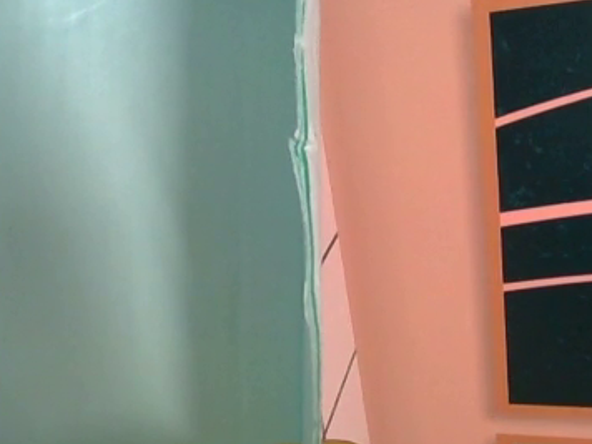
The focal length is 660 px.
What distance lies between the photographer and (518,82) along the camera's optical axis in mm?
432

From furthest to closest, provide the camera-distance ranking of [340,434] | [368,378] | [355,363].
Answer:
[368,378] → [355,363] → [340,434]

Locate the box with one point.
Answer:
(303, 213)

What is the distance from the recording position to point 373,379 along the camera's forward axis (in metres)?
0.550

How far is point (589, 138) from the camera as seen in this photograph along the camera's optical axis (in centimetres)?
43.4

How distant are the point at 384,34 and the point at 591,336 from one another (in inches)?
10.64

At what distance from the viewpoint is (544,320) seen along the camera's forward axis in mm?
494

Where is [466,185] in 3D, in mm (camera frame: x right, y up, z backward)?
(121, 26, -469)

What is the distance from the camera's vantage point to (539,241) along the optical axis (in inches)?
18.52

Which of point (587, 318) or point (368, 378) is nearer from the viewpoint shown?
point (587, 318)

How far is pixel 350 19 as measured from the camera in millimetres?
444

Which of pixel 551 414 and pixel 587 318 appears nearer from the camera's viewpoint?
pixel 587 318

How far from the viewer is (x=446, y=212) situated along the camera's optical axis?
1.576 feet

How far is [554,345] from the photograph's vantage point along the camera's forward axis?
49.9 cm

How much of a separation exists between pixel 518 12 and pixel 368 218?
175 millimetres

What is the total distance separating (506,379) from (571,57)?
0.254 m

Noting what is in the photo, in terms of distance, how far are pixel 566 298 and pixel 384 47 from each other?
0.741ft

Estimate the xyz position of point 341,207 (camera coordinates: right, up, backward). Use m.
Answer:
(0.034, 0.011, -0.494)
